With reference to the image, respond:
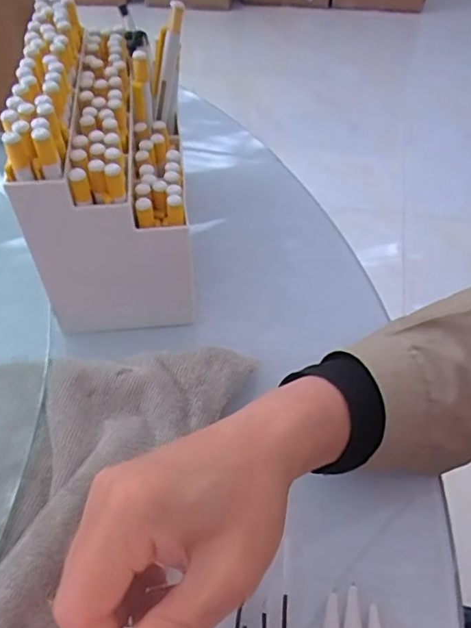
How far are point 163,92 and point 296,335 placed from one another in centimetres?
20.3

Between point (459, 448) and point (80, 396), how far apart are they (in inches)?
8.87

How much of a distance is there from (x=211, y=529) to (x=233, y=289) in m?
0.26

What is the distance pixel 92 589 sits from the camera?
188 mm

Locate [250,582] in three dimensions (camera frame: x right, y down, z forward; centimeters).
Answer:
(0.5, 9.9, 19.8)

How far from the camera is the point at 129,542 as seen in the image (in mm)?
190

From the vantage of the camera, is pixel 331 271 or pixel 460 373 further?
pixel 331 271

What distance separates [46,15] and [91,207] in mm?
168

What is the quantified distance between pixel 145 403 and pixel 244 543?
0.15 meters

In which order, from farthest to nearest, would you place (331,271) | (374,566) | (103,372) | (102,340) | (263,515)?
(331,271), (102,340), (103,372), (374,566), (263,515)

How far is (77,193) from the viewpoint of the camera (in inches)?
12.59

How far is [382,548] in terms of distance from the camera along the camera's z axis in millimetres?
305

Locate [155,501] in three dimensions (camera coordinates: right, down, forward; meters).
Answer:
(-0.029, 0.068, 0.195)

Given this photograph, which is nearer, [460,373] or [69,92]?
[460,373]

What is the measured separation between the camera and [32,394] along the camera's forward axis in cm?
34.4

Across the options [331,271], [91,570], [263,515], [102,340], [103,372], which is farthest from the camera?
[331,271]

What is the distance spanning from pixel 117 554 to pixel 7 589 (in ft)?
0.31

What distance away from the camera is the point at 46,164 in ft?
1.00

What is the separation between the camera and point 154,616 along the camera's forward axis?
19.1 cm

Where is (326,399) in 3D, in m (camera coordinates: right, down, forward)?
(0.043, 0.041, 0.262)

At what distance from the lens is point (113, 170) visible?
12.47 inches

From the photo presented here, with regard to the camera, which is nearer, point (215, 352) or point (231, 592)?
point (231, 592)

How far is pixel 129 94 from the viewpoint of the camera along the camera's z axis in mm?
393
